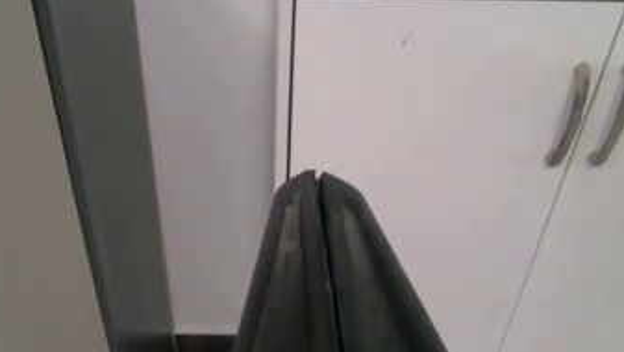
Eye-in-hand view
I'm checking: the white cabinet near (x=567, y=173) further than 1000 millimetres from the camera? (Y/N)

N

Depth to the surface at (x=506, y=265), please. Roughly is fine. Say it as you would aloud.

six hundred thirty-four millimetres

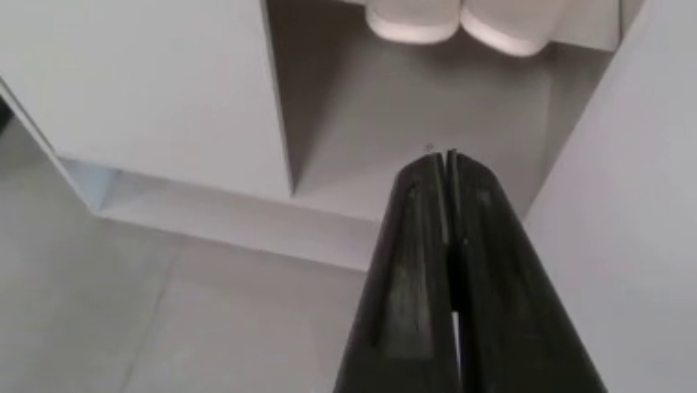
I'm checking: the surface at (x=437, y=100) further than 410 millimetres from the camera? (Y/N)

Y

Depth to the surface at (x=99, y=217), please. Roughly is fine. Say it as you would aloud.

eight hundred sixty-five millimetres

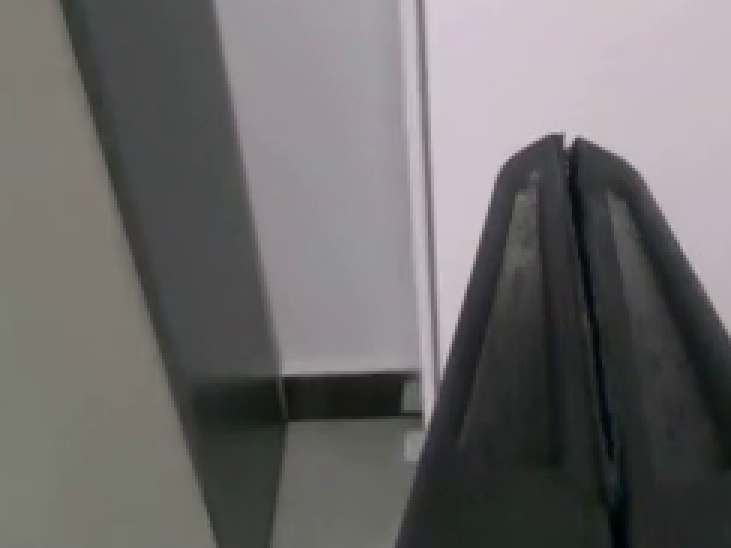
I'm checking: the surface at (x=277, y=498) further than 740 millimetres from the camera? (Y/N)

Y

Depth to the surface at (x=22, y=52), please. Roughly is fine. Say it as you would aloud.

five hundred ninety millimetres

